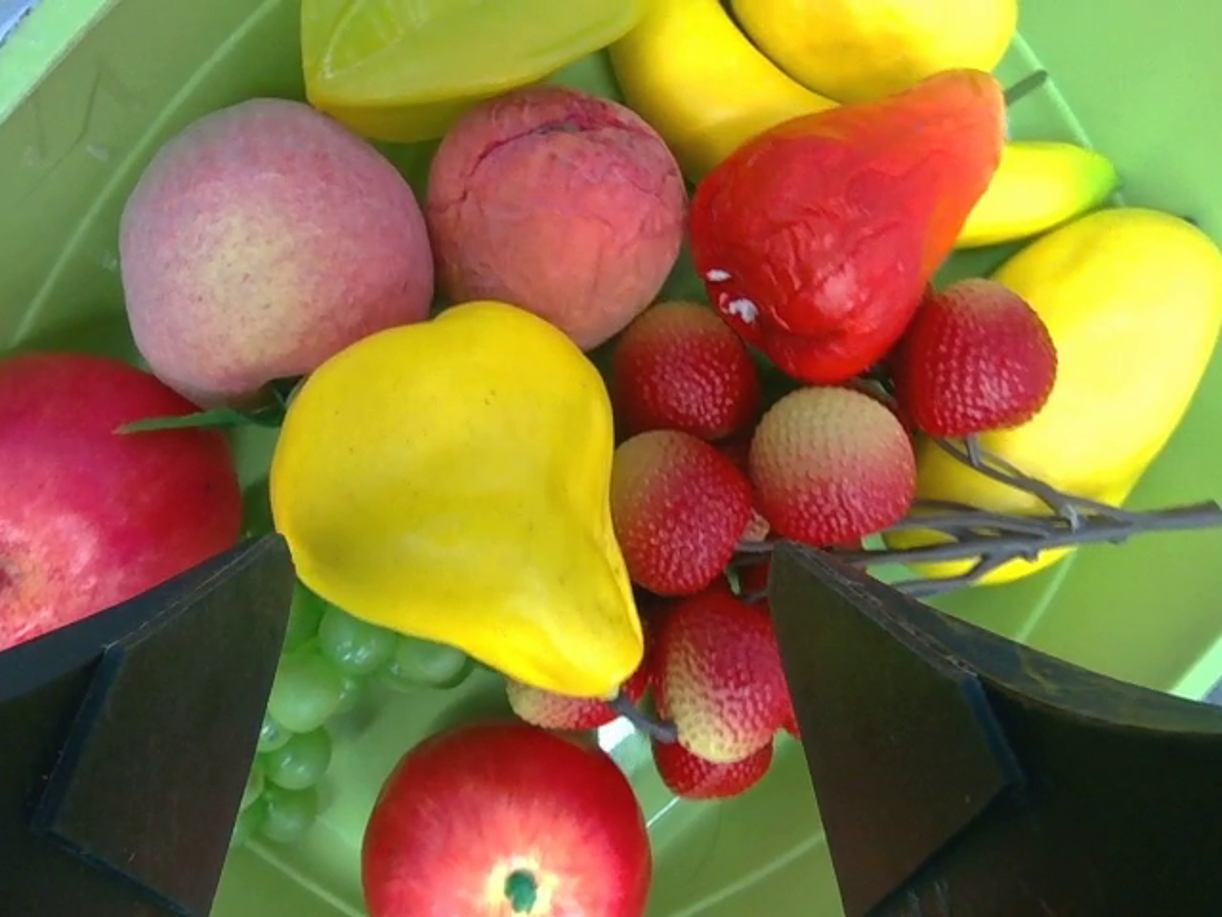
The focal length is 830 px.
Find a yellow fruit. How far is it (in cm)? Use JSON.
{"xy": [443, 449], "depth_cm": 14.8}
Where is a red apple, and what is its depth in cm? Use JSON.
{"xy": [44, 514], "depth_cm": 16.7}
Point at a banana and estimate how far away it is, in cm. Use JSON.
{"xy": [707, 90], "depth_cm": 21.1}
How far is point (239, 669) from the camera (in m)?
0.125
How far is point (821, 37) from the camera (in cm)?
20.5
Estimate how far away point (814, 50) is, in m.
0.209
